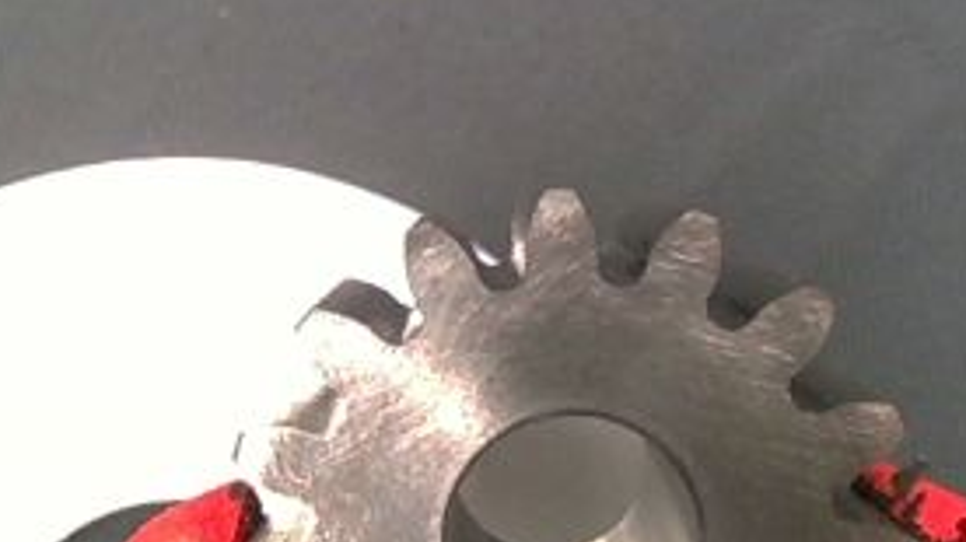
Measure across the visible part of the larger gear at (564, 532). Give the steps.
True size: about 3.7 cm
Edge pixels: (262, 541), (885, 523)
Size in the image = sqrt((885 - 262)^2 + (541 - 523)^2) = 623 px
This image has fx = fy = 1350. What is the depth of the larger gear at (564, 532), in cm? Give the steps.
Depth = focal length * true size / size in the image = 1350 * 3.7 / 623 = 8.0 cm
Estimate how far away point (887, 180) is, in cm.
17.7
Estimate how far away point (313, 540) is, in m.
0.08
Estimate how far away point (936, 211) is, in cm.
17.7
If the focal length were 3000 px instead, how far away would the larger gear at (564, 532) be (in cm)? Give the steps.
Depth = focal length * true size / size in the image = 3000 * 3.7 / 623 = 17.8 cm
